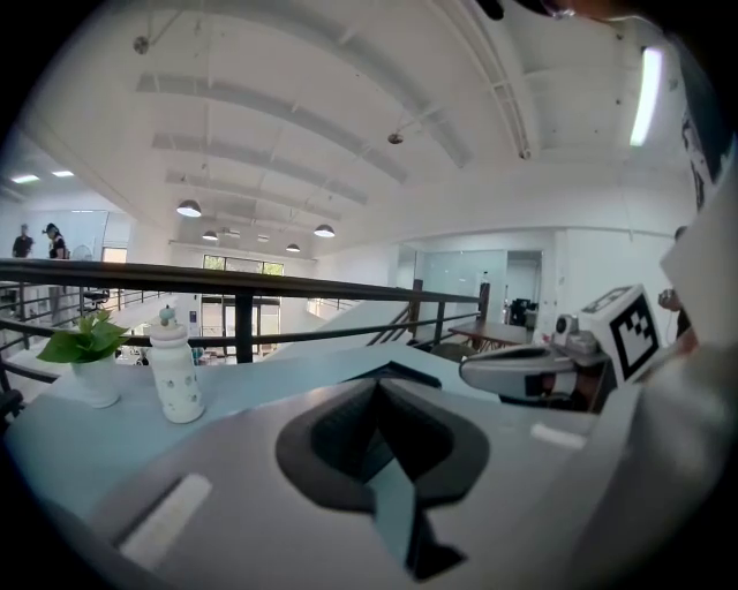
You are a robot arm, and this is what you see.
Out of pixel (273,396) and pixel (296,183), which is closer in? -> Pixel (273,396)
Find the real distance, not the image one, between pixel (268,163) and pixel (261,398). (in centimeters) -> 457 cm
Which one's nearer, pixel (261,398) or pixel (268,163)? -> Pixel (261,398)
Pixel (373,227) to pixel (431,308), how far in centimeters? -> 291 cm
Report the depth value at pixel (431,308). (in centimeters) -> 507 cm
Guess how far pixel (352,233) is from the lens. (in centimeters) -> 524 cm
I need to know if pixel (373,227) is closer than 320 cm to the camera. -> No
